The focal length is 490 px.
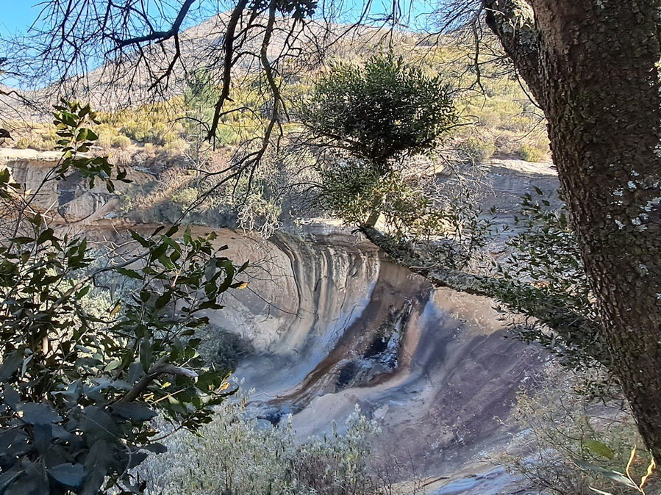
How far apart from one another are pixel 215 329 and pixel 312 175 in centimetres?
330

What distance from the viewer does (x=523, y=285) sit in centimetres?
301

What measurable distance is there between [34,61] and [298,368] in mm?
5830

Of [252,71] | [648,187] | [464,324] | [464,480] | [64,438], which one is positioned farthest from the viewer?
[464,324]

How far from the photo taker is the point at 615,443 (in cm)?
273

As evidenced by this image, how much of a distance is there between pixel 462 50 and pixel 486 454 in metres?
3.29

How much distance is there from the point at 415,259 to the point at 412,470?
2.05 metres

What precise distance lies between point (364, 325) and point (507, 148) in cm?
323

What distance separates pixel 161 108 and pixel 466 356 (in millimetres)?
4464

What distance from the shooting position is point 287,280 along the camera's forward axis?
25.5 ft

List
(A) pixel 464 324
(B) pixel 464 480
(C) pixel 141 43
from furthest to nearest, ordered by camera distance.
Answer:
(A) pixel 464 324 > (B) pixel 464 480 > (C) pixel 141 43

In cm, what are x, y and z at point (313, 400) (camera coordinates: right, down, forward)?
(-24, 191, 623)

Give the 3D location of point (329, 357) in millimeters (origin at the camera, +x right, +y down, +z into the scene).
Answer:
(-47, 1528, 6990)

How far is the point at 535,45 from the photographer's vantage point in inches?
62.1

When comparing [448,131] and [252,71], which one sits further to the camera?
[448,131]

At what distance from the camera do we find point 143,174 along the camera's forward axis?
817 centimetres

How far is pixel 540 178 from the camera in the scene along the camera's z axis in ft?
21.0

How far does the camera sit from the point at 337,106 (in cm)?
390

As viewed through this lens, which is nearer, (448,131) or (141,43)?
(141,43)

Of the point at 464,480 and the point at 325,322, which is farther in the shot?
the point at 325,322

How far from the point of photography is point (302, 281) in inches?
298

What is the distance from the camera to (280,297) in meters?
7.88

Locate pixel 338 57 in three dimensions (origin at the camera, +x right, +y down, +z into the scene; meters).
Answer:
(0.05, -1.60, 4.12)
